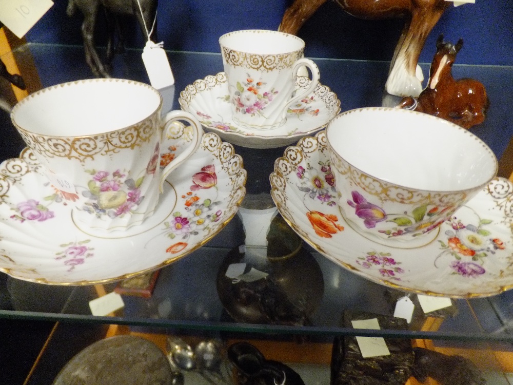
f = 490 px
### What's the distance from my viewpoint to the white saucer at (224, 126)?
0.354m.

### the surface at (74, 116) or the handwritten tag at (157, 65) nearer to camera
The surface at (74, 116).

### Depth to the surface at (350, 29), please.
0.456m.

### how far away is the surface at (8, 229) from the handwritten tag at (157, 65)
0.184m.

### Is it more than 0.2m from the camera to the surface at (380, 146)?
Yes.

### Camera distance of the surface at (8, 229)?
0.270m.

